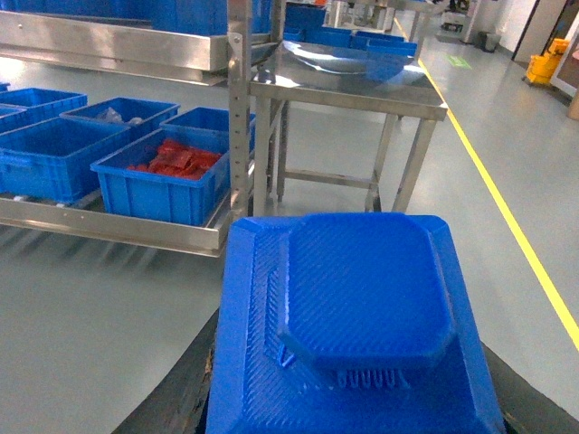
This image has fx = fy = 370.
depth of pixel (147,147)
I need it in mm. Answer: Approximately 1373 mm
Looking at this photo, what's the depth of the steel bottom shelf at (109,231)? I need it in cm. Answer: Approximately 117.3 cm
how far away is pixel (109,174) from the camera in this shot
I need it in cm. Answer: Approximately 109.4 cm
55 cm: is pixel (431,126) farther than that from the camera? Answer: Yes
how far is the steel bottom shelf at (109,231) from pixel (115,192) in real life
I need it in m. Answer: Approximately 0.140 m
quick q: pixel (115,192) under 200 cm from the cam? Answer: Yes
